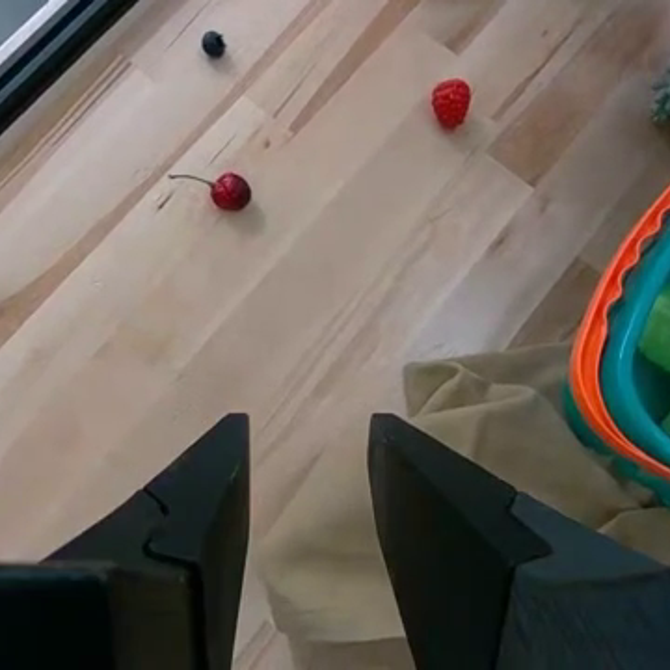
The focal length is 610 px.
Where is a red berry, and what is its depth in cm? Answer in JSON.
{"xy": [453, 92], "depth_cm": 36.0}
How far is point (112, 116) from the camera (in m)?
0.371
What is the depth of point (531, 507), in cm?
7.1
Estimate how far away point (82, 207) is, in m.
0.359
